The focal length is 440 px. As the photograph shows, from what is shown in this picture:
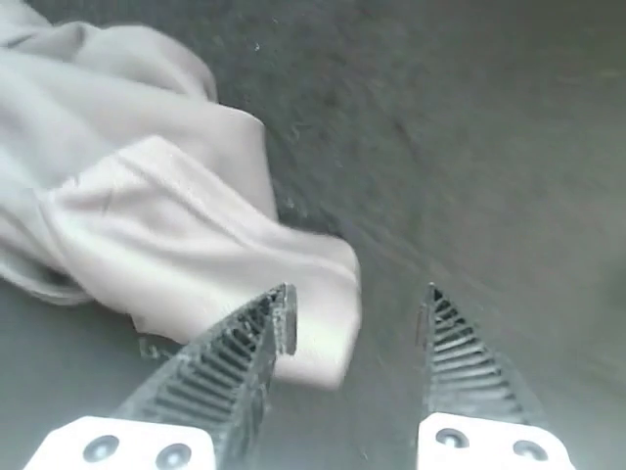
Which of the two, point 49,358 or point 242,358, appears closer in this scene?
point 242,358

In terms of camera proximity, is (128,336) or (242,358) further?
(128,336)

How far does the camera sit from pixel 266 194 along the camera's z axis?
8.72 inches

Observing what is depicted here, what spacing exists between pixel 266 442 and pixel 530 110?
0.21 metres

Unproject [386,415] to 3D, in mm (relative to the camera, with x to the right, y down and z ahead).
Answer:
(40, 95, 225)

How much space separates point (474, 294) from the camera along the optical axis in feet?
0.74

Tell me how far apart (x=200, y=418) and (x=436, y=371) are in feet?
0.16

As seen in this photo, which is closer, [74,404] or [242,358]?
[242,358]

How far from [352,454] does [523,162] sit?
171 millimetres

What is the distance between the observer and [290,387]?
0.23 m

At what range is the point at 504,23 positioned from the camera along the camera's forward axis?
226 mm

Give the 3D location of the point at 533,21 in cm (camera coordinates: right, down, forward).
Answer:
(11.4, -10.5, 22.6)

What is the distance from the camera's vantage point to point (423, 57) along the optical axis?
22.7 cm

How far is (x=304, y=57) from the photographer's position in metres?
0.23

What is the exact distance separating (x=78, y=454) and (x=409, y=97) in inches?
8.11

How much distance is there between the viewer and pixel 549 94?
22.5 centimetres

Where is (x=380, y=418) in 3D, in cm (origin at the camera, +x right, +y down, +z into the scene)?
(3.7, 9.6, 22.5)

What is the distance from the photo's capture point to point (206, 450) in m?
0.07

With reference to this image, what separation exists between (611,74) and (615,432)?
0.594 feet

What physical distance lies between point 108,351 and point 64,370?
0.086 ft

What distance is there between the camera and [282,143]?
8.97 inches
